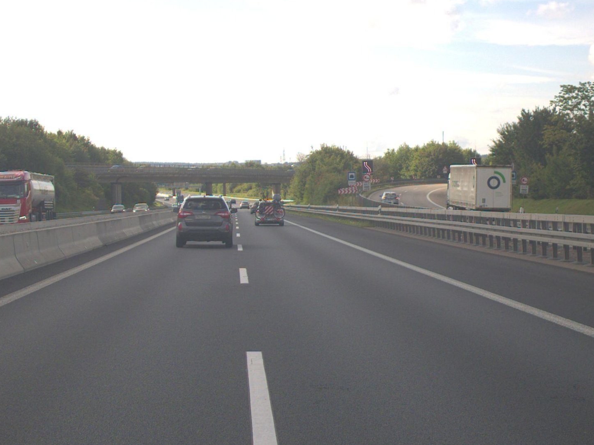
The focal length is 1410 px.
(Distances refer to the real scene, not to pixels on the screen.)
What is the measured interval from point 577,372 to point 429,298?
932 cm

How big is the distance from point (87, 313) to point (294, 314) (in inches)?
109

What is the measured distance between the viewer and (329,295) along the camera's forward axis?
22508 mm

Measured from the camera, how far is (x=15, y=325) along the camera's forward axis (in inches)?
656

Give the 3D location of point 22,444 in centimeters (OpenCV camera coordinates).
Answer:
(-170, 137, 871)

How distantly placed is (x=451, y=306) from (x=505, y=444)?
11021 millimetres

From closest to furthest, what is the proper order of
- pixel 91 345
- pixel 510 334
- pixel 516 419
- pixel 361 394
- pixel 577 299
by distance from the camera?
pixel 516 419 → pixel 361 394 → pixel 91 345 → pixel 510 334 → pixel 577 299

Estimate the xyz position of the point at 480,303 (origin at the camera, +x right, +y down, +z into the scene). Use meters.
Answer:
(2.70, 1.18, 20.87)

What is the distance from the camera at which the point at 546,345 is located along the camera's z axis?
1488cm

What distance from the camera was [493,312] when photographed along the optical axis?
19053 millimetres

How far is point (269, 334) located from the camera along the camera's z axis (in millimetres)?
16086

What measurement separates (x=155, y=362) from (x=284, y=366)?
1276 millimetres

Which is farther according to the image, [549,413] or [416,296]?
[416,296]

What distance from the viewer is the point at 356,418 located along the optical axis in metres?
9.84

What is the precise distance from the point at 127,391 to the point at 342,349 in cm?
358

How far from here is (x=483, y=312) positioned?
1907 centimetres

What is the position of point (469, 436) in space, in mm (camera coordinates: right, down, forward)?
(1116, 1381, 9183)

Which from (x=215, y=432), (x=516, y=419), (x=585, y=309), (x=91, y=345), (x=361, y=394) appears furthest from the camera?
(x=585, y=309)

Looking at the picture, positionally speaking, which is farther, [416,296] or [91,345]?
[416,296]

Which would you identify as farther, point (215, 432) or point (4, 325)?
point (4, 325)

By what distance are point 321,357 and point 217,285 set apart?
1145 centimetres

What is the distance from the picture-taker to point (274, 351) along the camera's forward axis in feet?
46.3

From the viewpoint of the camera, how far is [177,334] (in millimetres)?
15937
